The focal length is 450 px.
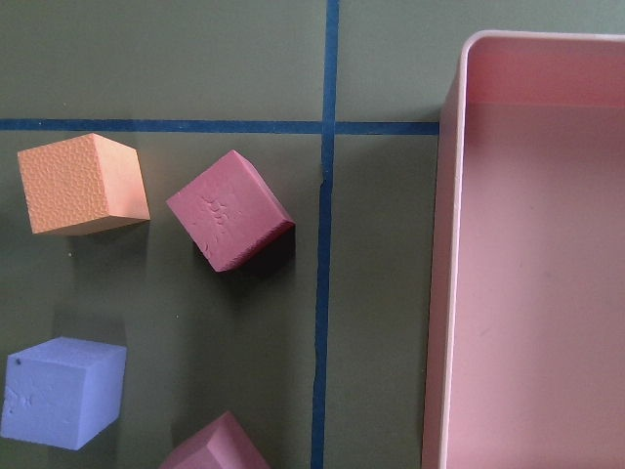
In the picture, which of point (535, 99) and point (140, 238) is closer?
point (535, 99)

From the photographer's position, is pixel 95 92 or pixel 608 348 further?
pixel 95 92

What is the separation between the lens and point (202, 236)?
0.310 meters

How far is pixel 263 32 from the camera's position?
36.6 cm

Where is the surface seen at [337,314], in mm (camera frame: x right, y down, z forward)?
(19, 65, 361)

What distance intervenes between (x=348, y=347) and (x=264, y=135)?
183mm

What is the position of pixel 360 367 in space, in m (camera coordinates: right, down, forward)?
(0.037, 0.107, 0.360)

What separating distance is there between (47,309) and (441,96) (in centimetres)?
36.9

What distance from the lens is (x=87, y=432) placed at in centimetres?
32.7

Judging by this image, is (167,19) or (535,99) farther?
(167,19)

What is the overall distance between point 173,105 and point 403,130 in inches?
7.45

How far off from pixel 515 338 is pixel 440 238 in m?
0.111

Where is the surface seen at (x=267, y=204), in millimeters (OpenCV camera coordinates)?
(-32, -19, 307)

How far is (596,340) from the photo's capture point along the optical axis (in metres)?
0.342

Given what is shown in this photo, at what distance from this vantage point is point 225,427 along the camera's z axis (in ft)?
1.141

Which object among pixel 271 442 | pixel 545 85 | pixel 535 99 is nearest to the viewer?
pixel 545 85

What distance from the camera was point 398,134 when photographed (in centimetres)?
35.7

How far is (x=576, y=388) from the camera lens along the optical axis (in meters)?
0.342

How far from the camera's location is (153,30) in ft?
1.226

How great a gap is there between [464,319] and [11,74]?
428mm

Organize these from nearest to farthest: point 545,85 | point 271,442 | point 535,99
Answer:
1. point 545,85
2. point 535,99
3. point 271,442

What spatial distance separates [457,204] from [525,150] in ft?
0.433

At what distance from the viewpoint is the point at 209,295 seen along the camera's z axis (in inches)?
14.55
